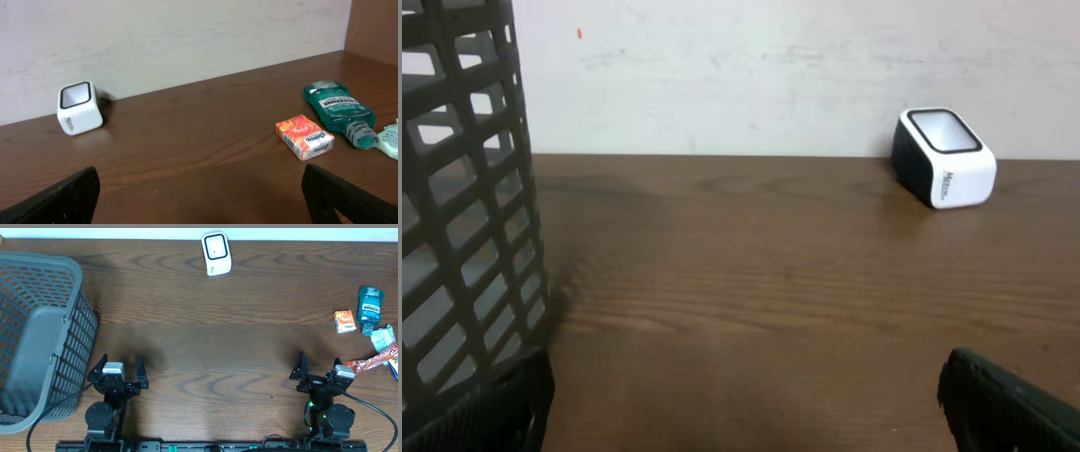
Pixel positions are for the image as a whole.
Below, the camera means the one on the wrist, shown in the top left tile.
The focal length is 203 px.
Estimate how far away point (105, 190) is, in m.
0.315
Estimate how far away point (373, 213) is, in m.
0.058
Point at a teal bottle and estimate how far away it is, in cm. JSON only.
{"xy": [341, 112], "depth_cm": 32.4}
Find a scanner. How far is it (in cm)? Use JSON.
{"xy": [79, 108], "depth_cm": 44.1}
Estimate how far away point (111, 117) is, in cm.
51.2
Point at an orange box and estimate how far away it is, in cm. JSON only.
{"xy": [305, 136], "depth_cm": 30.2}
